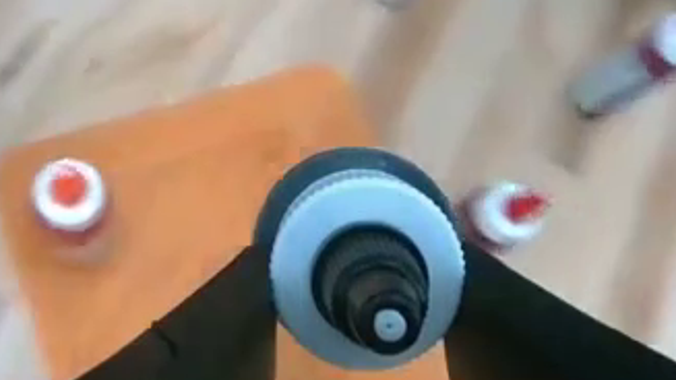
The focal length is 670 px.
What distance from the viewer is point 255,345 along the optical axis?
0.264 ft

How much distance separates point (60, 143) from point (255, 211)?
0.12 metres

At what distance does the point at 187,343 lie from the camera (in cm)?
7.1

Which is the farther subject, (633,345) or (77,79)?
(77,79)

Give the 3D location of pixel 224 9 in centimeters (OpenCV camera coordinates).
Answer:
(-7.6, -12.0, 43.5)

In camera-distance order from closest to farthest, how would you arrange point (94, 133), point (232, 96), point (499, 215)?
point (499, 215)
point (94, 133)
point (232, 96)

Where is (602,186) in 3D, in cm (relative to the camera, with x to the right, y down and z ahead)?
(18.9, -0.3, 49.0)

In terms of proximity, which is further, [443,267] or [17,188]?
[17,188]

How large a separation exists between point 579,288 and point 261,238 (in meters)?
0.40

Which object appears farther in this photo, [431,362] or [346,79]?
[346,79]

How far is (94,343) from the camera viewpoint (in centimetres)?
35.2

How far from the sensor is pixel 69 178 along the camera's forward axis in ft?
0.89

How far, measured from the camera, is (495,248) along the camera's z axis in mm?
358

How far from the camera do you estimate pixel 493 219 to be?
1.121 feet

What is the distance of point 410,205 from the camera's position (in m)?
0.10

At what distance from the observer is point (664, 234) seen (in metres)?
0.49

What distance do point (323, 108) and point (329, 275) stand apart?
35.0cm

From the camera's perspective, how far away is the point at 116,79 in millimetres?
397

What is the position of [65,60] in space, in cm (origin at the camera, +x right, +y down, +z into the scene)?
(-16.4, -7.8, 39.1)

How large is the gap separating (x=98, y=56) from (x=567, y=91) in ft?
1.10

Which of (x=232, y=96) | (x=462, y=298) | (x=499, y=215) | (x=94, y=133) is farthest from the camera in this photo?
(x=232, y=96)

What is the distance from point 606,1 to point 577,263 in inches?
8.94

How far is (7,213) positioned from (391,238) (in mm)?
321
